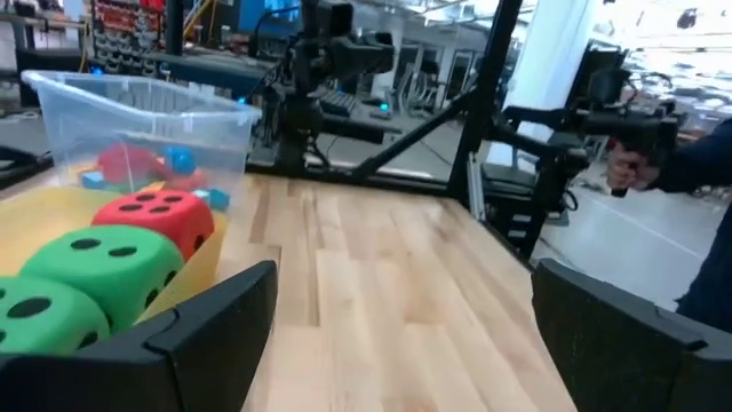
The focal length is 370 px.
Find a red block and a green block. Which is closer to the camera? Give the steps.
Red block: at (168, 212), depth ≈ 31.8 cm
Green block: at (118, 262), depth ≈ 24.8 cm
Comparison: 24.8 < 31.8
Closer to the camera: green block
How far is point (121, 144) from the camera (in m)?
0.42
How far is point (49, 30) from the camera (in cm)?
364.1
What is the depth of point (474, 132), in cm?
76.3
